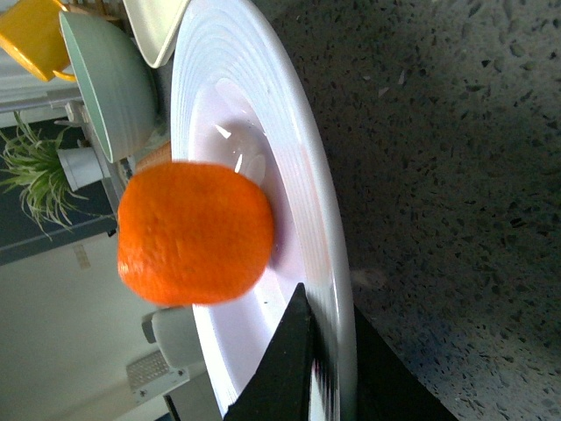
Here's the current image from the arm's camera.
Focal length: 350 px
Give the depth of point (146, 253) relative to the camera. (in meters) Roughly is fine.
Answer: Approximately 0.13m
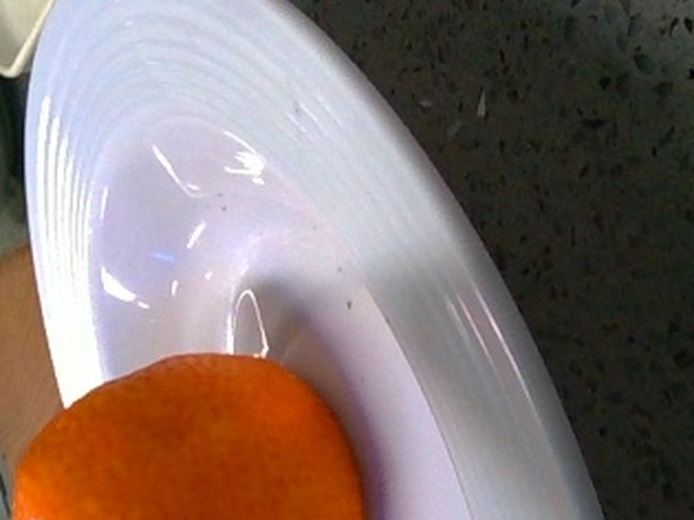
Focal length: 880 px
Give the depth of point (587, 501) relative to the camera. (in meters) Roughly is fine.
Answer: Approximately 0.09m
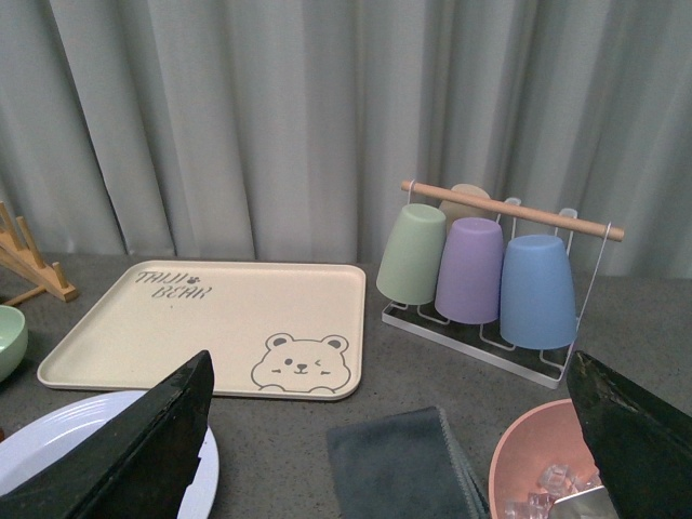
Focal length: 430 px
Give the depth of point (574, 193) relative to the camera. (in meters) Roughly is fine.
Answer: Approximately 0.66m
